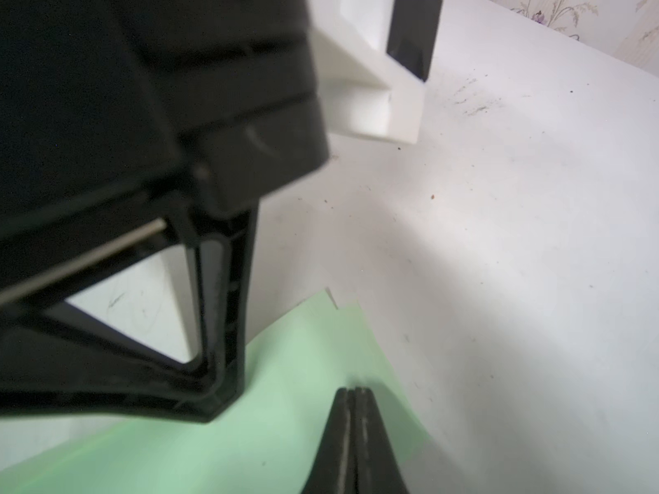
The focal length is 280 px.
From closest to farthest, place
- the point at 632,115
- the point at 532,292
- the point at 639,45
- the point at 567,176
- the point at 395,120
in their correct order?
the point at 395,120 → the point at 532,292 → the point at 567,176 → the point at 632,115 → the point at 639,45

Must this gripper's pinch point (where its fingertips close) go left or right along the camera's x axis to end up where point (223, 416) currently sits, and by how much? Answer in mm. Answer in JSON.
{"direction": "left", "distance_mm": 41}

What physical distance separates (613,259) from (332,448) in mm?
164

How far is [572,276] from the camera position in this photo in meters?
0.126

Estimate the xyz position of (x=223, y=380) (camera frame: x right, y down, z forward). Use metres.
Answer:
(-0.032, 0.037, 0.086)

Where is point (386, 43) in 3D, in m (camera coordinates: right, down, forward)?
(0.016, -0.052, 0.075)

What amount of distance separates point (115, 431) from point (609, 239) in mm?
231

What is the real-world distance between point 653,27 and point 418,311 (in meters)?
0.474

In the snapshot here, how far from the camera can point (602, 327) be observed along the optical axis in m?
0.112

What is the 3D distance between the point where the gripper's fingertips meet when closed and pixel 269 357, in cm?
3.2

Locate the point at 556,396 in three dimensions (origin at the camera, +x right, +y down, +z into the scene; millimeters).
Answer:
(84, 52, 97)

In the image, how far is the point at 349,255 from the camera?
0.417 ft

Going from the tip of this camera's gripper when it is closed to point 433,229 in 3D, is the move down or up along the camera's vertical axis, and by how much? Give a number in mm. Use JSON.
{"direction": "up", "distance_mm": 58}

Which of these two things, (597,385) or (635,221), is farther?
(635,221)

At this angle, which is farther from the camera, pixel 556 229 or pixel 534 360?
pixel 556 229

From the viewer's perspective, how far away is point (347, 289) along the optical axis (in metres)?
0.118

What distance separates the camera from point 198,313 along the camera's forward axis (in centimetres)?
7.7

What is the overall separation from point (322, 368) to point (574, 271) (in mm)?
129

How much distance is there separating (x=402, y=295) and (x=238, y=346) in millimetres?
67

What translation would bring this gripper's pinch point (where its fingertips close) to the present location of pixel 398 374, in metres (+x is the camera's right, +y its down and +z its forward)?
(0.018, -0.007, 0.005)

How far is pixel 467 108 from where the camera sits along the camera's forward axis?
207 millimetres

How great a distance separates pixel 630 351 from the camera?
107 millimetres

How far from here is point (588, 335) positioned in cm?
11.0

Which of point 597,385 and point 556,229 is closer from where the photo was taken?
point 597,385

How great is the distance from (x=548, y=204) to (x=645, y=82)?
0.256 metres

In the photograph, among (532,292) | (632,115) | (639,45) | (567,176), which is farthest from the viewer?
(639,45)

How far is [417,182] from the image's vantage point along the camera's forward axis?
0.156 m
